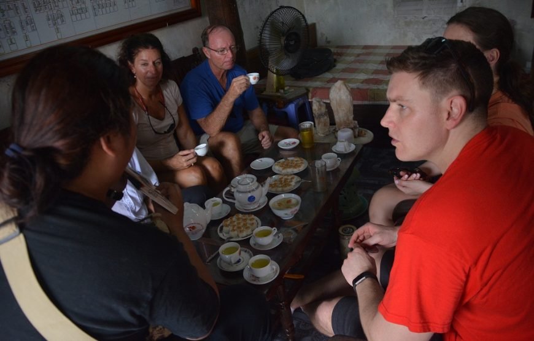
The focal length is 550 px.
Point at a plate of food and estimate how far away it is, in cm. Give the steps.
Location: (238, 227)
Edges: (217, 233), (260, 220)
Size in pixels = √((260 − 217)² + (233 − 220)²) = 45 px
Physical size ≈ 16.5 cm
Distance from the camera = focal length × physical size / size in pixels = 550 × 16.5 / 45 = 201.7 cm
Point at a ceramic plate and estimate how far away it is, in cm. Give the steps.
Location: (236, 238)
Edges: (220, 236), (261, 225)
Size in pixels = √((261 − 220)² + (236 − 225)²) = 42 px
Physical size ≈ 15.7 cm
Distance from the camera = focal length × physical size / size in pixels = 550 × 15.7 / 42 = 205.6 cm
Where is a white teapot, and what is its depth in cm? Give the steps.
Location: (247, 191)
Edges: (223, 196), (268, 187)
Size in pixels = √((268 − 223)² + (196 − 187)²) = 46 px
Physical size ≈ 18.1 cm
Distance from the camera = focal length × physical size / size in pixels = 550 × 18.1 / 46 = 216.4 cm
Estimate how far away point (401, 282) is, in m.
1.359
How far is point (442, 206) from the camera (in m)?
1.323
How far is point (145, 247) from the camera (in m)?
1.332
